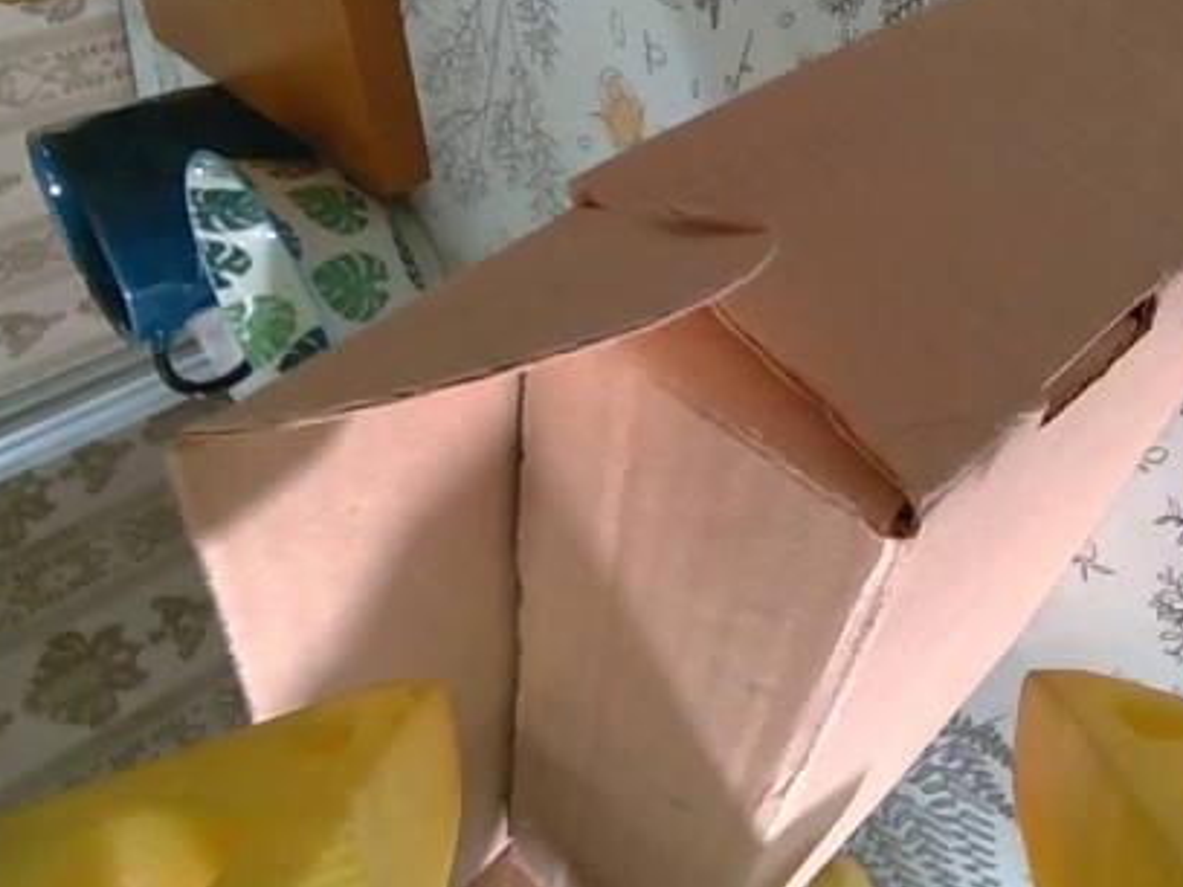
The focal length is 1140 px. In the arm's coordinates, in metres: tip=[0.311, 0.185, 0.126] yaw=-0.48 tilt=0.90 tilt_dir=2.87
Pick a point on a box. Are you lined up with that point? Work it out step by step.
Box: pixel (711, 482)
Spot straight below the gripper: (838, 663)
Offset right in the image ~ -0.012 m
Offset up in the image ~ 0.015 m
Image right, in the arm's axes = (cos(yaw), sin(yaw)) = (cos(-0.48), sin(-0.48)) = (0.887, -0.462)
Image up, in the arm's axes = (-sin(yaw), cos(yaw)) = (0.462, 0.887)
Move = offset right * image right + offset up * image up = -0.012 * (0.887, -0.462) + 0.015 * (0.462, 0.887) = (-0.004, 0.019) m
Target = tip + move = (0.311, 0.185) + (-0.004, 0.019) = (0.307, 0.204) m
Length of the move = sqrt((-0.004)**2 + 0.019**2) = 0.019 m
Lined up (within 0.02 m)? 0.019 < 0.02, so yes
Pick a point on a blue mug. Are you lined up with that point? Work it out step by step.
Blue mug: pixel (108, 169)
Spot straight below the gripper: (838, 663)
Offset right in the image ~ -0.379 m
Offset up in the image ~ -0.104 m (measured parallel to the ground, though from here the point appears above the landing spot)
Image right, in the arm's axes = (cos(yaw), sin(yaw)) = (cos(-0.48), sin(-0.48)) = (0.887, -0.462)
Image up, in the arm's axes = (-sin(yaw), cos(yaw)) = (0.462, 0.887)
Move = offset right * image right + offset up * image up = -0.379 * (0.887, -0.462) + (-0.104) * (0.462, 0.887) = (-0.384, 0.083) m
Target = tip + move = (0.311, 0.185) + (-0.384, 0.083) = (-0.073, 0.268) m
Length of the move = sqrt((-0.384)**2 + 0.083**2) = 0.393 m
Lined up (within 0.02 m)? 0.393 >= 0.02, so no
